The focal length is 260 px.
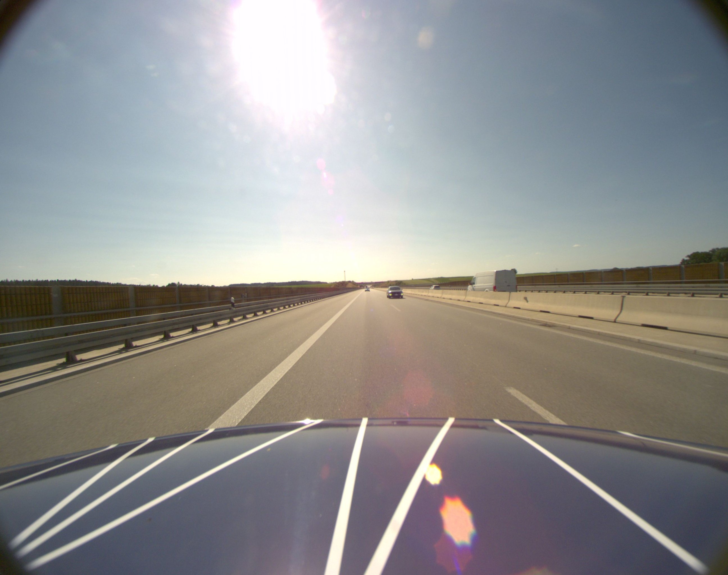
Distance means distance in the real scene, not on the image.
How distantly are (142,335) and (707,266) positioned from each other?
30.1 m

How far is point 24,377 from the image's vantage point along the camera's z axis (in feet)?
16.8

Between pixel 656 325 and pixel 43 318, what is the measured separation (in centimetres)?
1520

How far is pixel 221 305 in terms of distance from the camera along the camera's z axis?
44.2 feet

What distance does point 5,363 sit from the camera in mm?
4455

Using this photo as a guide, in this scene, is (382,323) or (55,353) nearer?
(55,353)

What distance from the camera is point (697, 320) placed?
585 cm

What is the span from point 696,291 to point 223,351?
2644 cm

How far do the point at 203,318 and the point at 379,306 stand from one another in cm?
1307

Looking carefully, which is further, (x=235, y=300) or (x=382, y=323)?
(x=235, y=300)

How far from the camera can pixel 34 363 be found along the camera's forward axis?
480cm

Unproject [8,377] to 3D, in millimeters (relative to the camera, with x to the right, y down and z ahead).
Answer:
(-7168, 1754, 5131)

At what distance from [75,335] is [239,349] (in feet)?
11.1

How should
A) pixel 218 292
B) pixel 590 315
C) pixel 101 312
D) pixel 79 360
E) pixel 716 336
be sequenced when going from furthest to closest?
pixel 218 292, pixel 590 315, pixel 101 312, pixel 79 360, pixel 716 336

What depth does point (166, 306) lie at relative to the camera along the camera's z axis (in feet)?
32.2

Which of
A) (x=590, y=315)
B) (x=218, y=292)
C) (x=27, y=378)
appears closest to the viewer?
(x=27, y=378)

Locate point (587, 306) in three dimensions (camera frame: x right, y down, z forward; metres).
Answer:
(7.65, 0.56, 8.81)

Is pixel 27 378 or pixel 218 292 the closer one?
pixel 27 378

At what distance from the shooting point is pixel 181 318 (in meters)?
8.97

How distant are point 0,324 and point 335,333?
7.71 meters

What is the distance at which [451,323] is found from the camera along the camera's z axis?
1055 cm

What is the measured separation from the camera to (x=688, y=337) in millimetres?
5876

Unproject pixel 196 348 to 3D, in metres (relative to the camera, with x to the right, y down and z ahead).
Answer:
(-5.04, 1.73, 7.62)
